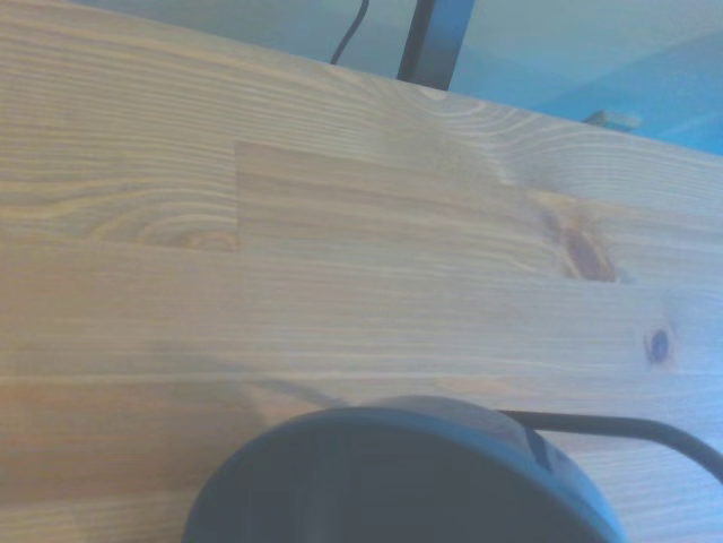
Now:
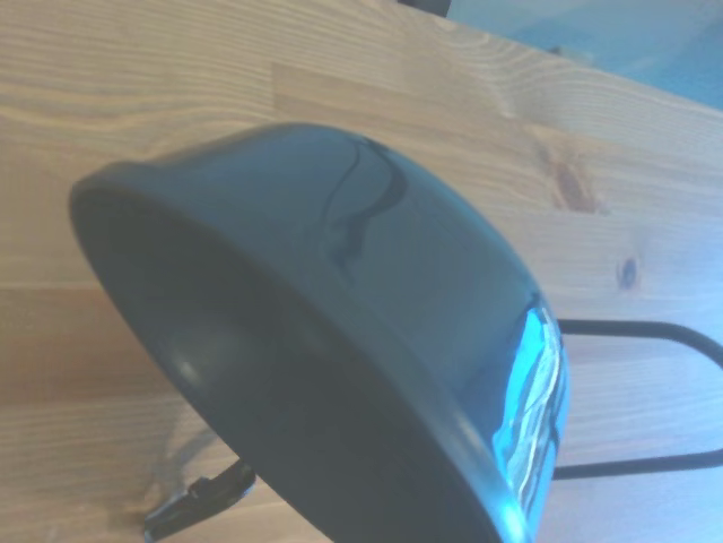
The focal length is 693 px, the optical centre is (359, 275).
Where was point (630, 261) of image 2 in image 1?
[661, 333]
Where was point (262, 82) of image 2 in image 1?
[224, 160]
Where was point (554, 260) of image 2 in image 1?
[567, 336]
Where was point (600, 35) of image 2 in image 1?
[647, 95]
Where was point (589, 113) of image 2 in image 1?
[603, 176]
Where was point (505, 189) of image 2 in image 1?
[506, 260]
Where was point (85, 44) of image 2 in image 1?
[28, 133]
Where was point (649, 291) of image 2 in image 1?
[686, 367]
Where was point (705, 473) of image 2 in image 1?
out of view
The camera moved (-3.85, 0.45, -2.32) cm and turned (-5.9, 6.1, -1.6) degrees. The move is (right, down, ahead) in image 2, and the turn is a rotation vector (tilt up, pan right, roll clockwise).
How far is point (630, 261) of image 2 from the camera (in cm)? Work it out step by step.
In image 1: (661, 333)
Lens distortion: small
With the camera's turn undone = (661, 333) rotated by (5.9, -6.1, 1.6) degrees = (575, 268)
Shift in x = 575 − 630 = -55 px
Pixels from centre = 575 − 359 = 216 px
Depth = (focal length × move right − pixels from centre × move ahead) ÷ shift = (693 × (-3.85) − 216 × (-2.32)) ÷ (-55) = (-2668.05 − (-501.12)) ÷ (-55) = -2166.93 ÷ (-55) = 39.4 cm
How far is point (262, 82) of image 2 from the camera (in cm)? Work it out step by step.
In image 1: (224, 160)
Lens distortion: small
With the camera's turn undone = (224, 160) rotated by (5.9, -6.1, 1.6) degrees = (146, 76)
Shift in x = 146 − 262 = -116 px
Pixels from centre = 146 − 359 = -213 px
Depth = (focal length × move right − pixels from centre × move ahead) ÷ shift = (693 × (-3.85) − (-213) × (-2.32)) ÷ (-116) = (-2668.05 − 494.16) ÷ (-116) = -3162.21 ÷ (-116) = 27.3 cm
